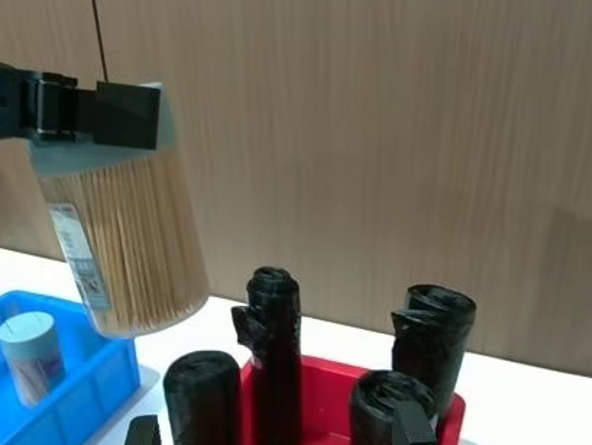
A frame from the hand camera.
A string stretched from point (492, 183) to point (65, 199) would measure 44.0 centimetres.
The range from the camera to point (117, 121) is 16.6 centimetres.
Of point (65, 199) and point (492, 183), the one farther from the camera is point (492, 183).
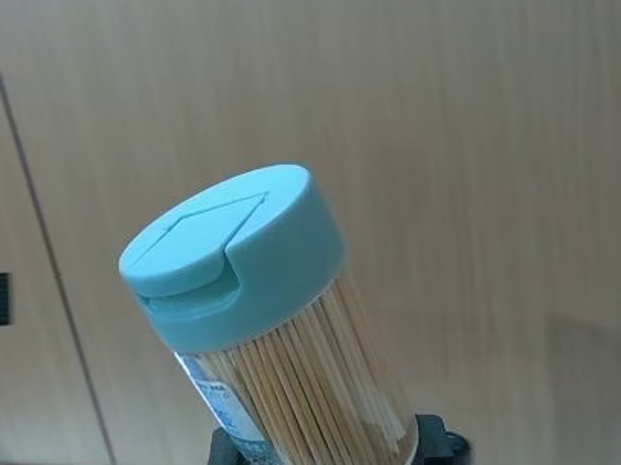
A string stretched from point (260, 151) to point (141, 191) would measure 13.7 centimetres.
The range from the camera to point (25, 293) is 67.6 centimetres.
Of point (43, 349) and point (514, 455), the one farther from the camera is point (43, 349).
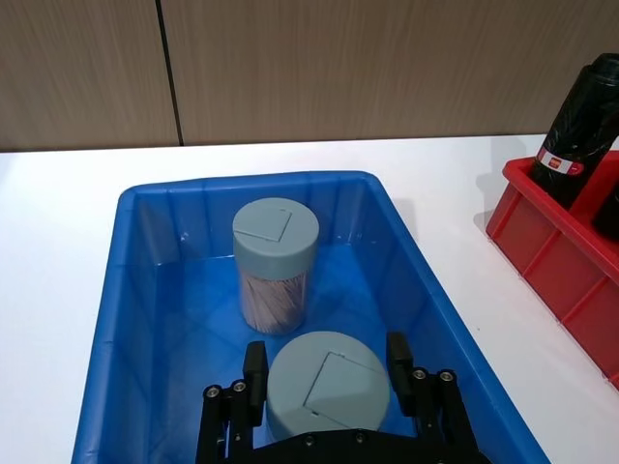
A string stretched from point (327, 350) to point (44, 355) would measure 18.9 centimetres.
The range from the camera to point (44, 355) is 23.7 centimetres.
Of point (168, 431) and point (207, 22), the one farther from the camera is point (207, 22).
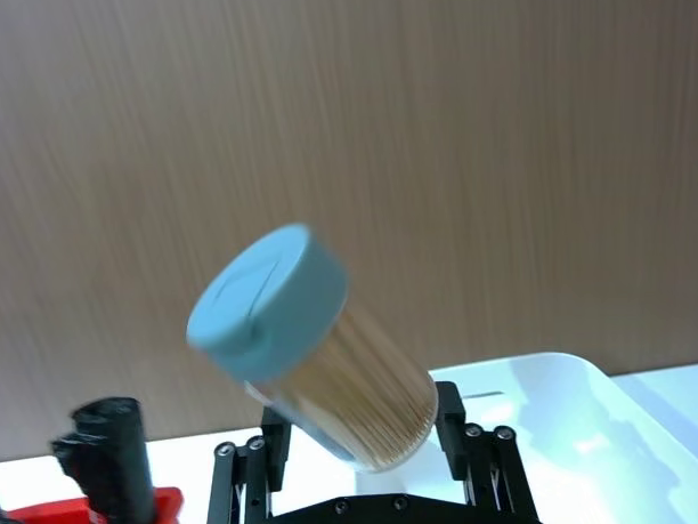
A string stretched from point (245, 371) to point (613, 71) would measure 44.7 centimetres.
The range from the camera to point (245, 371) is 12.0 centimetres.
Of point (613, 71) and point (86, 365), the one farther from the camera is point (86, 365).
